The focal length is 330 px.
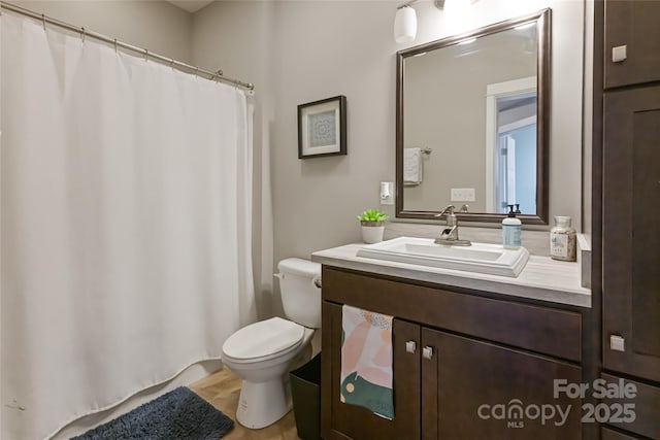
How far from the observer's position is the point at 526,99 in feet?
4.51

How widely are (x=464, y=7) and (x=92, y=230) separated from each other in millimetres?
2025

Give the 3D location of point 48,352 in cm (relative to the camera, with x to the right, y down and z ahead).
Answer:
(-124, 59, 145)

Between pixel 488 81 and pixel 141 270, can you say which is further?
pixel 141 270

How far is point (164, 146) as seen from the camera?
183cm

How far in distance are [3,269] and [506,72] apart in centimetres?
226

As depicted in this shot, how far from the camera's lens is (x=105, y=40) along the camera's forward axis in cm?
159

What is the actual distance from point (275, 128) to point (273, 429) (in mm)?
1802

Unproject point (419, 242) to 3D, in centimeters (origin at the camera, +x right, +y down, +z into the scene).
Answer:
(42, 11, 155)

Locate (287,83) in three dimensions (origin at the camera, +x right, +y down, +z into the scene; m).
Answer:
(-0.29, -0.91, 2.21)

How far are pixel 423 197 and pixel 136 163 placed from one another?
4.90 feet

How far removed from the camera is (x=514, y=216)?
139 cm

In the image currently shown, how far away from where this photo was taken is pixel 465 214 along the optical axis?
1537 mm

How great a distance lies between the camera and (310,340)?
1.86 meters

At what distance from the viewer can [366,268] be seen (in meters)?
1.28

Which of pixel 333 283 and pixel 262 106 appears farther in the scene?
pixel 262 106

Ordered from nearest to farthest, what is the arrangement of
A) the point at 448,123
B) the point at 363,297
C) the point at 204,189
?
the point at 363,297 < the point at 448,123 < the point at 204,189

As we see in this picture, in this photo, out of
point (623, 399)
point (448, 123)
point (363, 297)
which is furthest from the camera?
point (448, 123)

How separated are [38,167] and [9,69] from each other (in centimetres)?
39

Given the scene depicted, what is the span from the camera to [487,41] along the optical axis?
1459 mm

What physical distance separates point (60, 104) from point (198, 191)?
743 millimetres

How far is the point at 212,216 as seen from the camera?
6.73 feet
